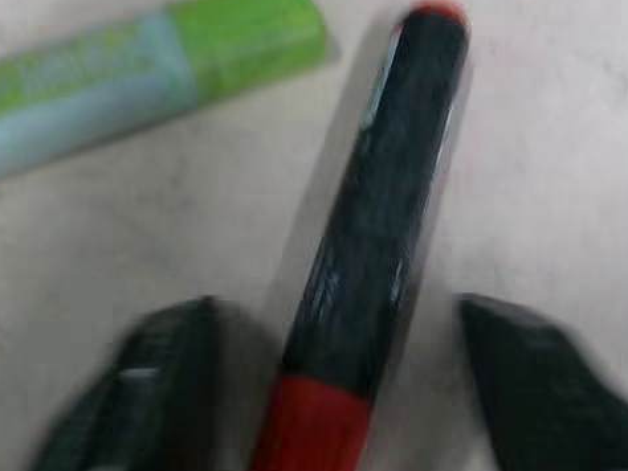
- Of the marker located at (367, 217) and pixel (114, 424), is the latter farther from the camera? Return a boolean.
- false
- Compared with pixel (553, 9), is pixel (54, 135) closer to the camera? Return a boolean.
- true
- Order pixel (461, 462) and pixel (551, 252) by distance to the camera: which is closest?
- pixel (461, 462)
- For this image, determine the depth of pixel (239, 398). Measure in centimeters. A rough figure will do. Spell it out.
- nine centimetres
- is pixel (127, 123) closer than 9 centimetres to the camera
Return a boolean.
- false
